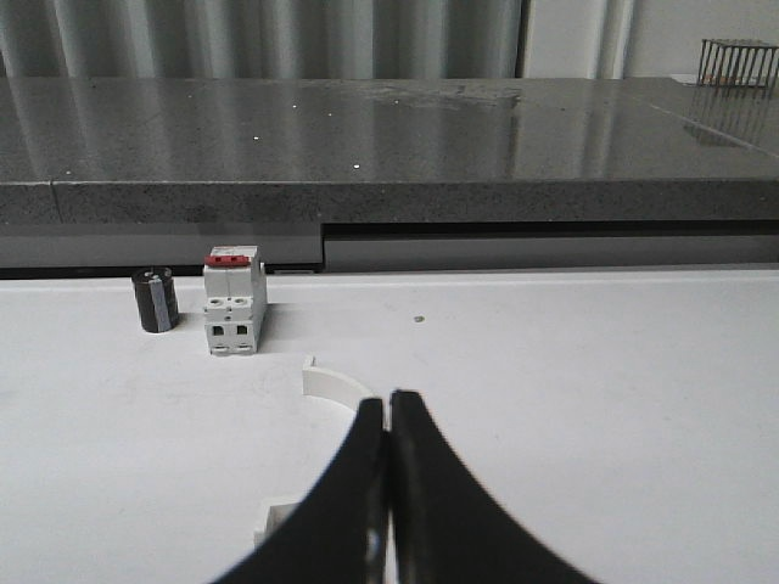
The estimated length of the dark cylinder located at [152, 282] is 2 inches.
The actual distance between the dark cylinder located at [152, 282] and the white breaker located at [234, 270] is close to 3 inches.
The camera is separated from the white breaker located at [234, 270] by 17 inches.
